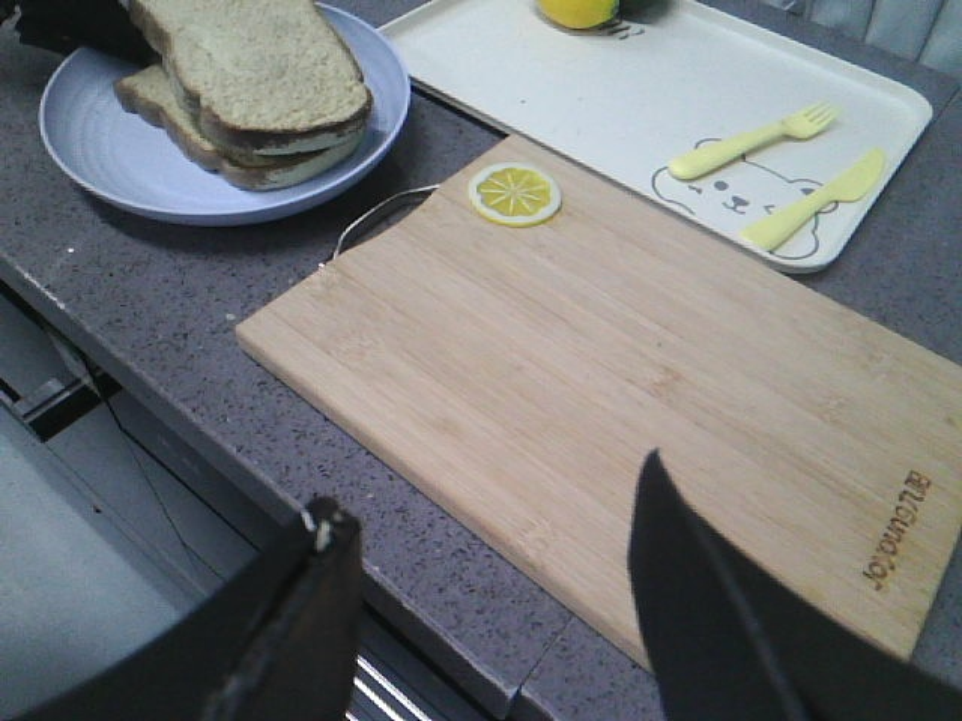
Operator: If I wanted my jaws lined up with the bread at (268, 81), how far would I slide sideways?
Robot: 13.2 centimetres left
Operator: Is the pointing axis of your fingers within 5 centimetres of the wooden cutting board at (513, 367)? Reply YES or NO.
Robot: NO
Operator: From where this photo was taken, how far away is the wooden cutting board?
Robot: 37.5 centimetres
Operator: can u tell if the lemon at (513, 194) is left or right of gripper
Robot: right
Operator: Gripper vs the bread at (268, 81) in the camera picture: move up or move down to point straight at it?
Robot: up
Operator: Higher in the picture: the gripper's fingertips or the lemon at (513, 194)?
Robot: the lemon at (513, 194)
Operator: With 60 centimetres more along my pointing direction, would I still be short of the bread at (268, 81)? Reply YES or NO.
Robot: NO
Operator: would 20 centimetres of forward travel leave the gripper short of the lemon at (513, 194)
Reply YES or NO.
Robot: YES
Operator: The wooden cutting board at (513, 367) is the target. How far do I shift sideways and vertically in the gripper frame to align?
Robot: 1.4 centimetres right / 7.2 centimetres down
